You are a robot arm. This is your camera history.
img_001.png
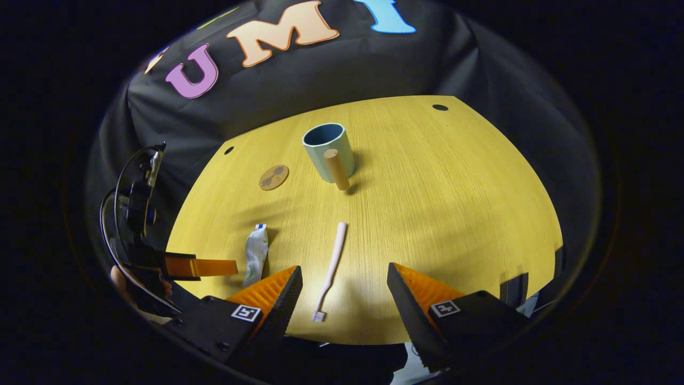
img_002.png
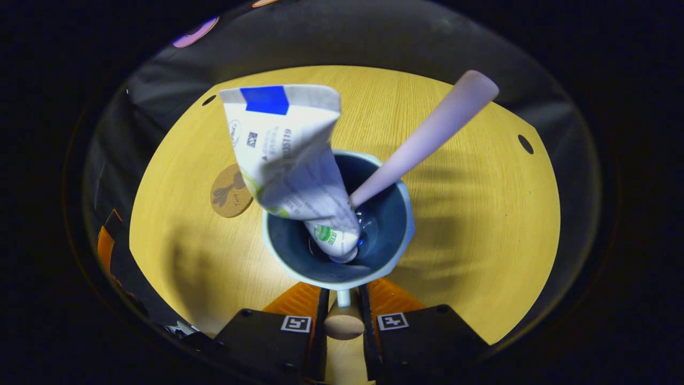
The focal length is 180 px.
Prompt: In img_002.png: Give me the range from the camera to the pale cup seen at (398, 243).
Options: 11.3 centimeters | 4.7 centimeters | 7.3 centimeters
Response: 7.3 centimeters

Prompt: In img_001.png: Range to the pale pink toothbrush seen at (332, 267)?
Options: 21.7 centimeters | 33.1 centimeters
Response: 21.7 centimeters

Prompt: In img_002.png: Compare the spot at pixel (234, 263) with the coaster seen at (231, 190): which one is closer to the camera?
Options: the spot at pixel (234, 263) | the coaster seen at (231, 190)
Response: the spot at pixel (234, 263)

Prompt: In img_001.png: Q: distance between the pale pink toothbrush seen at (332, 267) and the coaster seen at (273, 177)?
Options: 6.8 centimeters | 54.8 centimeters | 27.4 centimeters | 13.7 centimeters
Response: 27.4 centimeters

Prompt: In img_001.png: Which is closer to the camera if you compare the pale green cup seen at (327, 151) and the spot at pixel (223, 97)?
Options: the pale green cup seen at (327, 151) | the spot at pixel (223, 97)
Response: the pale green cup seen at (327, 151)

